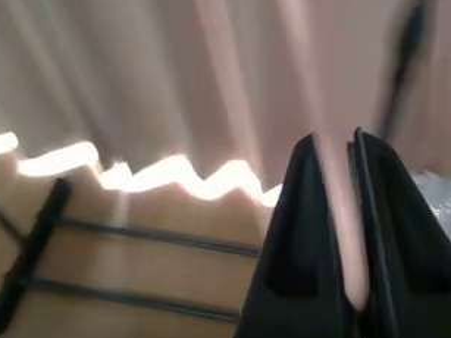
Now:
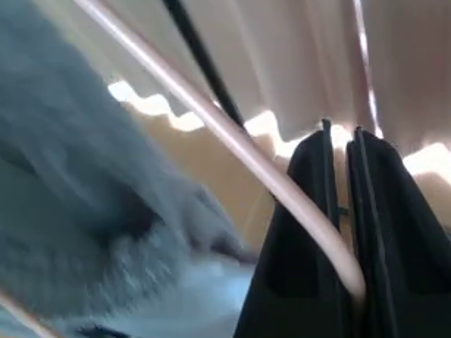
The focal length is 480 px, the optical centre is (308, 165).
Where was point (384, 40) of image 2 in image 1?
[89, 52]
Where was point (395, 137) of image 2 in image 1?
[138, 150]
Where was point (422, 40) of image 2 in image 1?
[124, 53]
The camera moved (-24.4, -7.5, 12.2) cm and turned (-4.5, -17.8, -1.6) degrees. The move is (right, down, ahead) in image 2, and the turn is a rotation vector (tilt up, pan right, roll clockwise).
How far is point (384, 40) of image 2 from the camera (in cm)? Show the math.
In image 1: (89, 52)
Lens distortion: small
Without the rotation = (89, 52) rotated by (4.5, 17.8, 1.6) degrees = (252, 19)
Disparity in x = 252 − 384 = -132 px
Pixels from centre = 252 − 308 = -56 px
Depth = (focal length × move right − pixels from centre × move ahead) ÷ disparity = (480 × (-24.4) − (-56) × 12.2) ÷ (-132) = (-11712 − (-683.2)) ÷ (-132) = -11028.8 ÷ (-132) = 83.6 cm
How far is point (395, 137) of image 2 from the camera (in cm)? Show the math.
In image 1: (138, 150)
Lens distortion: small
Without the rotation = (138, 150) rotated by (4.5, 17.8, 1.6) degrees = (294, 111)
Disparity in x = 294 − 395 = -101 px
Pixels from centre = 294 − 308 = -14 px
Depth = (focal length × move right − pixels from centre × move ahead) ÷ disparity = (480 × (-24.4) − (-14) × 12.2) ÷ (-101) = (-11712 − (-170.8)) ÷ (-101) = -11541.2 ÷ (-101) = 114.3 cm
